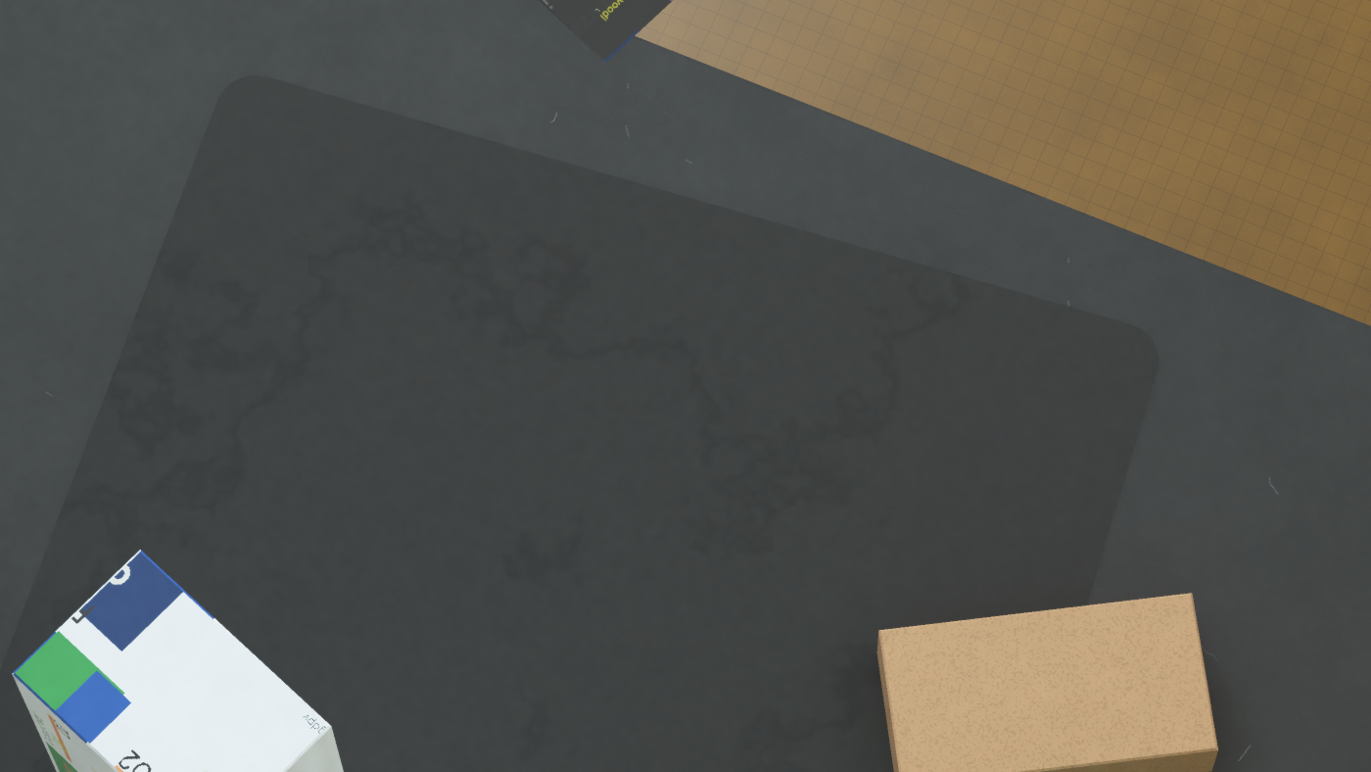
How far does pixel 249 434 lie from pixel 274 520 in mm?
37

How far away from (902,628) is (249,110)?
338 millimetres

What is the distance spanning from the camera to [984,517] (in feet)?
6.21

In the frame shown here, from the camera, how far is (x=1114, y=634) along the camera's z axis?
6.050 ft

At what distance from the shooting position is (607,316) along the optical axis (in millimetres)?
1922

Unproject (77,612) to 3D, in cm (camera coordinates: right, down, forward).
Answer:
(-20.9, 7.8, 171.1)

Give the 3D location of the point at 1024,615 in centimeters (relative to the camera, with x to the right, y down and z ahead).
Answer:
(12.6, 8.5, 184.7)

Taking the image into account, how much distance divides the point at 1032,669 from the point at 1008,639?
1.5 centimetres

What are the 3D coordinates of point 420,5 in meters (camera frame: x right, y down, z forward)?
(-0.105, -0.151, 1.971)

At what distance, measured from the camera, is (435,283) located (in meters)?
1.93

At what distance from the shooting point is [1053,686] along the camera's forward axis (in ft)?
6.03

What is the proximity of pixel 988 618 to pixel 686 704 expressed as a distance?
0.12 metres

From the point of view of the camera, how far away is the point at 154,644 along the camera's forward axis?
5.598 ft

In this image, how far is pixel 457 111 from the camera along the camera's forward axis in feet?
6.41

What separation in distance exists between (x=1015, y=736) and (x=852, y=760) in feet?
0.22

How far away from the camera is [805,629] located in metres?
1.88

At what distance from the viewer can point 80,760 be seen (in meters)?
1.74
